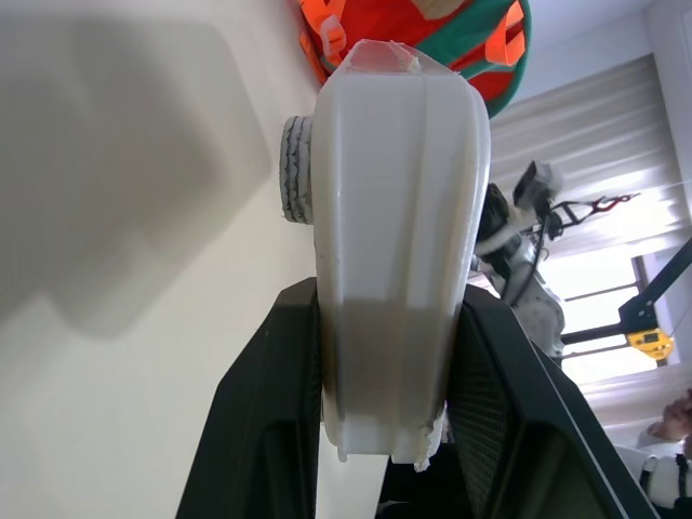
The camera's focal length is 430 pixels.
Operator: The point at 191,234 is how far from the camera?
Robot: ~7.5 inches
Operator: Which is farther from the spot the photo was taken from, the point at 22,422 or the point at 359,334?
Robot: the point at 22,422
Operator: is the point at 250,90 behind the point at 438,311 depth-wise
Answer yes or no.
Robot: yes
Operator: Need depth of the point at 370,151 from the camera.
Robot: ~2.6 inches
